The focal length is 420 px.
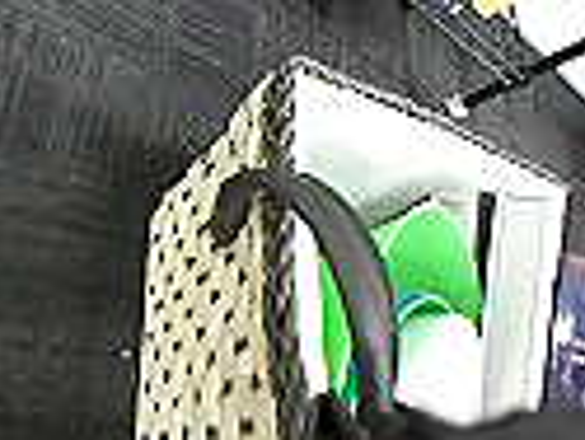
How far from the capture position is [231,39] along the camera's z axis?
647mm

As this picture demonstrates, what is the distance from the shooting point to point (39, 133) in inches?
16.95

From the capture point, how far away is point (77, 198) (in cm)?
43.8

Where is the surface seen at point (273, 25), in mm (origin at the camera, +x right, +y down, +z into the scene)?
(-33, -330, 721)

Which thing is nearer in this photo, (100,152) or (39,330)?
(39,330)

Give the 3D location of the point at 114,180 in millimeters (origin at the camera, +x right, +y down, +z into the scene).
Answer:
(-204, -46, 471)

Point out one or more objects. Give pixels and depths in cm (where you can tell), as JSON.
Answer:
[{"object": "cream woven basket", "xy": [203, 315]}, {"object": "dark grey carpet floor", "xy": [25, 212], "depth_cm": 40.2}]

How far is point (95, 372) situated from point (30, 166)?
220mm

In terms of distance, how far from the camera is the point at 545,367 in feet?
1.063

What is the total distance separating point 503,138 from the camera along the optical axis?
1233 millimetres

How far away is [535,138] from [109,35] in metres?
1.358

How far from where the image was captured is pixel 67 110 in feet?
1.496

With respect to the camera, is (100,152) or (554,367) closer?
(554,367)

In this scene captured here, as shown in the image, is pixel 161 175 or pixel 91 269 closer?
pixel 91 269

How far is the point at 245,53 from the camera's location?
65.9 cm

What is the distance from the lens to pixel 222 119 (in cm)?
59.8

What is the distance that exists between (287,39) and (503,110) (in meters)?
0.846

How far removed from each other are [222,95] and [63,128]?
0.233 metres
